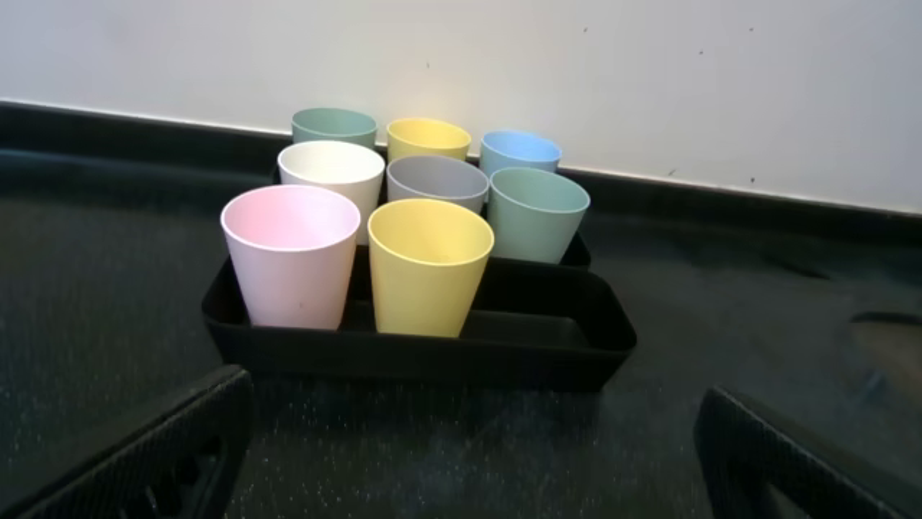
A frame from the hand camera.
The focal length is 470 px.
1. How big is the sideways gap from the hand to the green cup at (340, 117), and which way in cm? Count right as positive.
-12.7
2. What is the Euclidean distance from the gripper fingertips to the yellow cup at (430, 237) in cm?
21.3
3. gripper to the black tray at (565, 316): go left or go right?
right
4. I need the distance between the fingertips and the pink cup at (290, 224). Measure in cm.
22.8
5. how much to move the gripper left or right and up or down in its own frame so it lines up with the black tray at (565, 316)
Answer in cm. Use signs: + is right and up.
(7.2, -12.4)
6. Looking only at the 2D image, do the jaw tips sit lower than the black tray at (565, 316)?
yes
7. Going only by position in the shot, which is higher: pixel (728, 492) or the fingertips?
the fingertips
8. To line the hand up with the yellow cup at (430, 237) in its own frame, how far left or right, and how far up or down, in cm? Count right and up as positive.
(-2.7, -4.7)
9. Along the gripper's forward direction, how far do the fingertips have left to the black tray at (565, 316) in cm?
23.5
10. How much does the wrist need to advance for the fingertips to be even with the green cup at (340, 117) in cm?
37.1
